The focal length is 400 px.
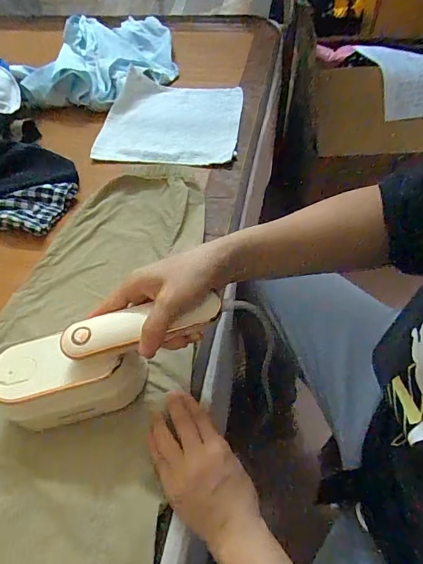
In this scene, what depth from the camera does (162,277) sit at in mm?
339

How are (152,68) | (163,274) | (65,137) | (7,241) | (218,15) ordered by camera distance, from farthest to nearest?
(218,15), (152,68), (65,137), (7,241), (163,274)

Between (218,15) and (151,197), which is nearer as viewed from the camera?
(151,197)

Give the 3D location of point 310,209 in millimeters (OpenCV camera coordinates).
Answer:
(93, -69, 392)

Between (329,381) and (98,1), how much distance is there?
68.97 inches

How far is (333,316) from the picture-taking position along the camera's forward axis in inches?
22.49

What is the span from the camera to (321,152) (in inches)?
37.61

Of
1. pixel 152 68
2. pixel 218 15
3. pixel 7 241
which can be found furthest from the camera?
pixel 218 15

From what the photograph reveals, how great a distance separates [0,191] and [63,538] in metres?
0.459

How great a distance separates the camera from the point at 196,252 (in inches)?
13.82

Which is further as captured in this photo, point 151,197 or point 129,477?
point 151,197

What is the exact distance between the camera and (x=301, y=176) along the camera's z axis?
0.957m

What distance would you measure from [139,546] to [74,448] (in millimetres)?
107

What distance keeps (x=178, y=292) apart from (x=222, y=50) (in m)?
0.855

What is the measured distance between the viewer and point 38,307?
48.0 centimetres

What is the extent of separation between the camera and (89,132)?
0.729 meters

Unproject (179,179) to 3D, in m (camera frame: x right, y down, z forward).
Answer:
(-0.046, -0.148, 0.580)

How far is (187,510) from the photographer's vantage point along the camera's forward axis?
1.103ft

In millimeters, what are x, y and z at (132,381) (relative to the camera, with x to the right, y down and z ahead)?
(-83, 104, 419)

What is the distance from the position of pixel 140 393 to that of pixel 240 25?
0.907 metres

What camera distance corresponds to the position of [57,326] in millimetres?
468

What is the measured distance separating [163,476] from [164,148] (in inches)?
19.63
